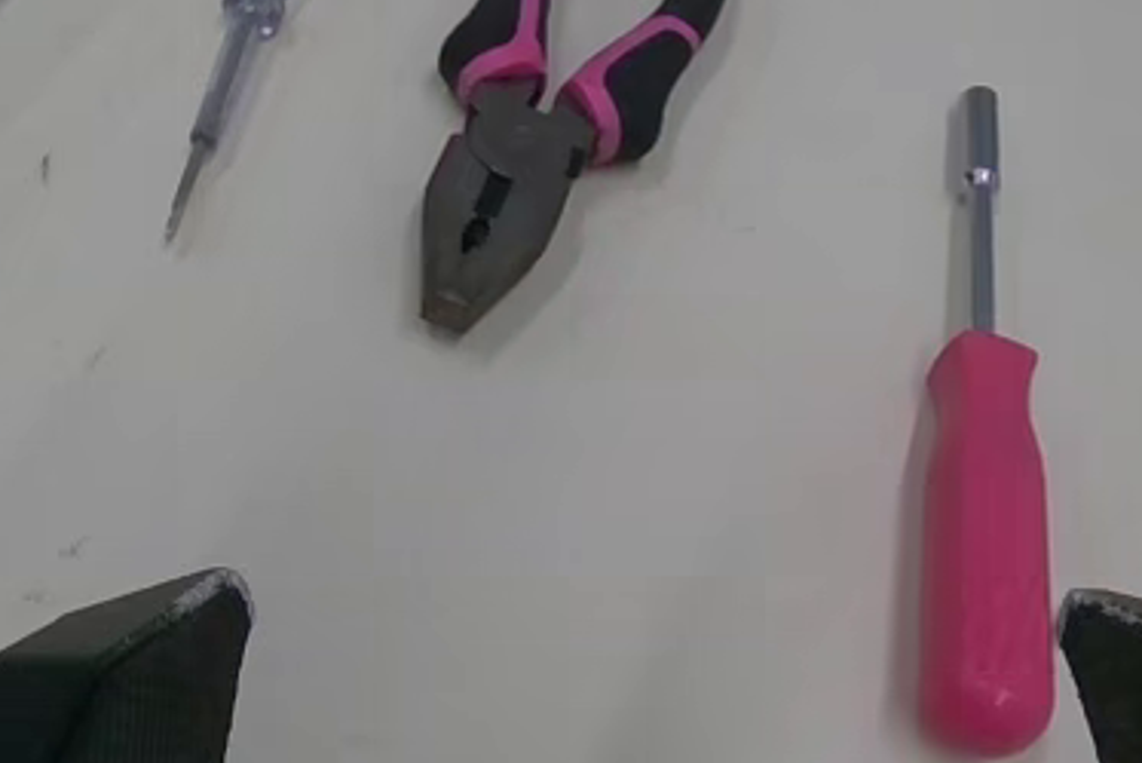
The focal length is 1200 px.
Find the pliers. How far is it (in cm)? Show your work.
Position in the image: (497, 191)
Endpoints: (449, 40), (654, 143)
Size in the image = √((654 − 449)² + (143 − 40)²) = 229 px
Physical size ≈ 4.8 cm
Depth = focal length × physical size / size in the image = 1200 × 4.8 / 229 = 25.2 cm
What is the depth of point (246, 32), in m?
0.252
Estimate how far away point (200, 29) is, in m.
0.251
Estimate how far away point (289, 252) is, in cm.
23.0
